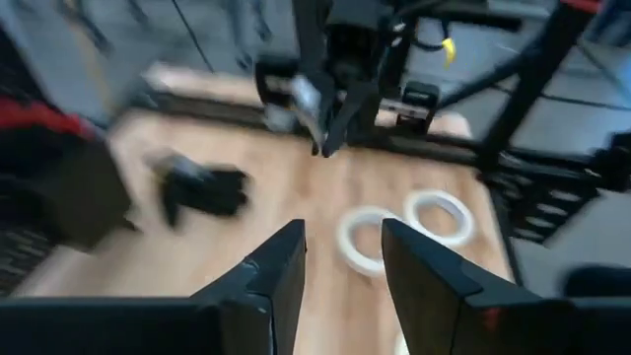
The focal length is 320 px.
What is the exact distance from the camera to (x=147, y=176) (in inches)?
21.10

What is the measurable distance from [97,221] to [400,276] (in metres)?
0.373

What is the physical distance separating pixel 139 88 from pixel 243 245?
0.457 meters

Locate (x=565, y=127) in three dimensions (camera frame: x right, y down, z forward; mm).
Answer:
(1733, -372, 2214)

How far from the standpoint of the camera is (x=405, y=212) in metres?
0.518

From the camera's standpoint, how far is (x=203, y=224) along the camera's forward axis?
1.578ft

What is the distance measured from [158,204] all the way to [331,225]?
10.79 inches

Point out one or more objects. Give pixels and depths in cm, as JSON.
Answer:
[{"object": "black glove", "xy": [202, 187], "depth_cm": 49.3}]

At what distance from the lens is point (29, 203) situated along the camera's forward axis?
29.4 cm

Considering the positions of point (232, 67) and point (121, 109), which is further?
point (232, 67)

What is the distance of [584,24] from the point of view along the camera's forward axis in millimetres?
420

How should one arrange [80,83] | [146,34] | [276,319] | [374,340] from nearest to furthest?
[276,319] < [374,340] < [80,83] < [146,34]

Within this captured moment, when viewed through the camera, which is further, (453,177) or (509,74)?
(453,177)

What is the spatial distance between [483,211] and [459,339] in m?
0.559

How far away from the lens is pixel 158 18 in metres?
2.808

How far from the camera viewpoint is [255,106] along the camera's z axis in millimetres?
680

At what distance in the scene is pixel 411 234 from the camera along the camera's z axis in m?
0.092

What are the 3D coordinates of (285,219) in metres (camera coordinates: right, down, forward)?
(-0.051, 0.061, 0.503)
